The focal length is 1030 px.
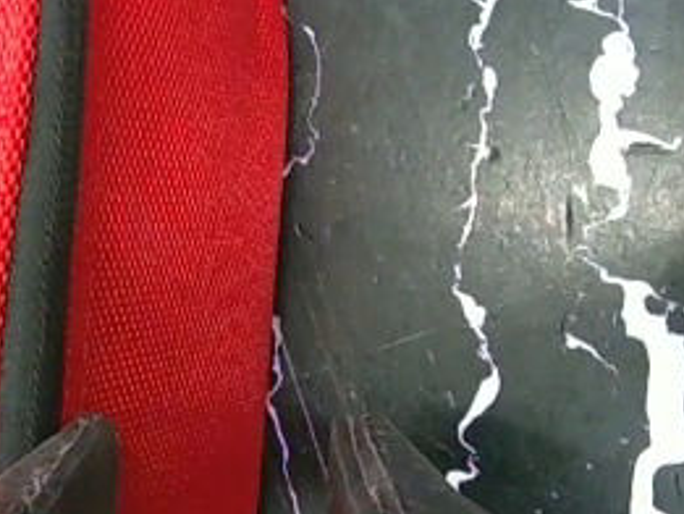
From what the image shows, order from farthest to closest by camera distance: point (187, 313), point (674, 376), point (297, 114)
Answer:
1. point (297, 114)
2. point (674, 376)
3. point (187, 313)

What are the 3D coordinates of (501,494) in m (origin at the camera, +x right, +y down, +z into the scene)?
(0.031, 0.047, 0.202)

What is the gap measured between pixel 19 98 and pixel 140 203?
0.097 ft

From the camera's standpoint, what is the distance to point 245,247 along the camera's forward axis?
191 mm

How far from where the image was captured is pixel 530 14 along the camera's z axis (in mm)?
203

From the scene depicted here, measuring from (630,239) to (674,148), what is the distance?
0.018 metres

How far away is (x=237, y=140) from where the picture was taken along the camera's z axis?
7.29 inches

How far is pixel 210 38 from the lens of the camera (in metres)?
0.176

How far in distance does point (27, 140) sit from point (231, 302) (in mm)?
64

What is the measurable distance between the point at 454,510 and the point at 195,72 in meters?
0.094

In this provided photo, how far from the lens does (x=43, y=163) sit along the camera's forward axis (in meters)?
0.132

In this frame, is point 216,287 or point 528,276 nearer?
point 216,287

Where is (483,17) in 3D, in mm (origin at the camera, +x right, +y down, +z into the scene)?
(27, -46, 205)

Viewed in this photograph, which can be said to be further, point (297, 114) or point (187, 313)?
point (297, 114)

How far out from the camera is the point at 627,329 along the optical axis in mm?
196

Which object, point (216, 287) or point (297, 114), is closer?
point (216, 287)

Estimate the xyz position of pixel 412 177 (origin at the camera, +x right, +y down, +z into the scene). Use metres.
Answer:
(0.014, -0.016, 0.208)

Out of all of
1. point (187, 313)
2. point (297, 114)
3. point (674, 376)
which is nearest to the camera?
point (187, 313)

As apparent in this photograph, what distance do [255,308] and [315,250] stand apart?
0.074 ft

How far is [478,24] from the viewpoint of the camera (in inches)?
8.08

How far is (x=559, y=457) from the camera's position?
19.9 cm

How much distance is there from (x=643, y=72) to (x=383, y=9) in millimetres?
52

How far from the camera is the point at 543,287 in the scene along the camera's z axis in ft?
0.658
